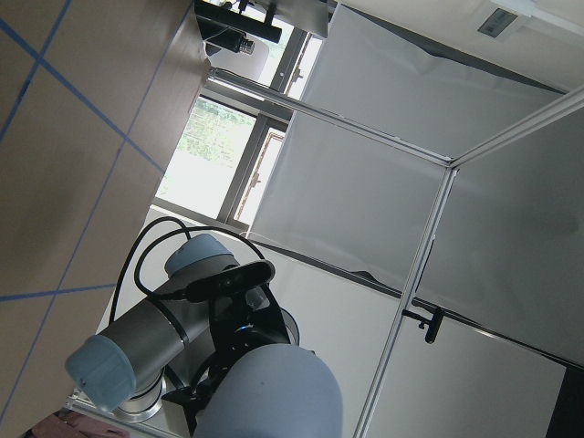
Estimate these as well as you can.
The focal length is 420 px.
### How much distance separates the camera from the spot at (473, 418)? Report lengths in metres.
2.62 m

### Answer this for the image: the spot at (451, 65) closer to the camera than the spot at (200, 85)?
No

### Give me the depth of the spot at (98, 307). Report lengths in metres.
1.29 m

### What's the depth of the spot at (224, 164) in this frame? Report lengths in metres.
2.97 m

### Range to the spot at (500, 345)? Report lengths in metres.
2.67 m

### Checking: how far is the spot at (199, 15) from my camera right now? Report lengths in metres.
1.18 m

